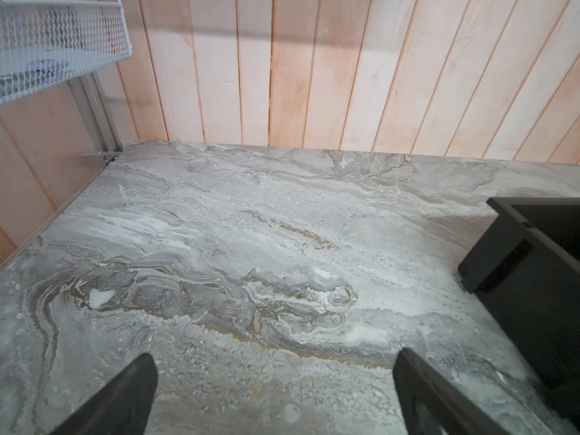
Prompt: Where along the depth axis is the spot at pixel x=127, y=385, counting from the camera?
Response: 2.8 inches.

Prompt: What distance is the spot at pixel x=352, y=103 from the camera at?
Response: 17.1 inches.

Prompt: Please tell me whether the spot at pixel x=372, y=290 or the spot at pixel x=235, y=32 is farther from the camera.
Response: The spot at pixel x=235, y=32.

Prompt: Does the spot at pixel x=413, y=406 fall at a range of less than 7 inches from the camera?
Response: Yes.

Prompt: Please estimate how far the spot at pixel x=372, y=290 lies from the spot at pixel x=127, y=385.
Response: 8.2 inches.

